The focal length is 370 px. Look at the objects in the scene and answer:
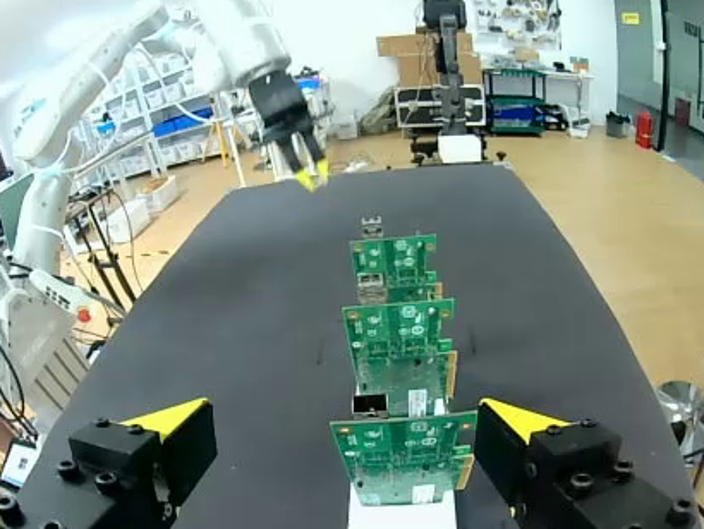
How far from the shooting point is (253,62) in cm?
43.7

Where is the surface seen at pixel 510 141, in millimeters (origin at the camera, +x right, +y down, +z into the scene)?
(1623, -1281, 3336)

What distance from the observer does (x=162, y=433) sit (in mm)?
77

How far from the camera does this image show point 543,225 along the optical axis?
53.0cm

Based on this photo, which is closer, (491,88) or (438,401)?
(438,401)

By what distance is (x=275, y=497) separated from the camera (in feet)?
0.800

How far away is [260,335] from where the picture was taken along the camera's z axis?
419 millimetres

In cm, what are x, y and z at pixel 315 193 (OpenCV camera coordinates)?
(-7.8, -15.1, 75.8)

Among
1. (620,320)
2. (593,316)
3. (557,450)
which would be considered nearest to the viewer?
(557,450)

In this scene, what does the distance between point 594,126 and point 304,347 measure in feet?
16.434

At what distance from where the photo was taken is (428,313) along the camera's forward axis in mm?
204

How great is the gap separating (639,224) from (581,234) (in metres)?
0.548

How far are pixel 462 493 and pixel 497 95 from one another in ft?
13.523

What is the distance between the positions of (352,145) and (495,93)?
5.756 feet

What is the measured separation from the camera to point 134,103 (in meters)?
3.928

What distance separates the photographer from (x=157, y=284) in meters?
0.563

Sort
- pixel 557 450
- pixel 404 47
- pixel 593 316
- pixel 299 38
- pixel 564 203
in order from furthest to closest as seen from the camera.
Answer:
pixel 299 38
pixel 404 47
pixel 564 203
pixel 593 316
pixel 557 450

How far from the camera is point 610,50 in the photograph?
10.205 feet

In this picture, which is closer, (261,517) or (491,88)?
(261,517)

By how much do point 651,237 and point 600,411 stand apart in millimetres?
2191

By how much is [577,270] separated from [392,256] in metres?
0.316

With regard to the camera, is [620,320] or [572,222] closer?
[620,320]

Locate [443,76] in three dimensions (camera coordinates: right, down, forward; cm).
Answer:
(61.6, -128.9, 218.2)
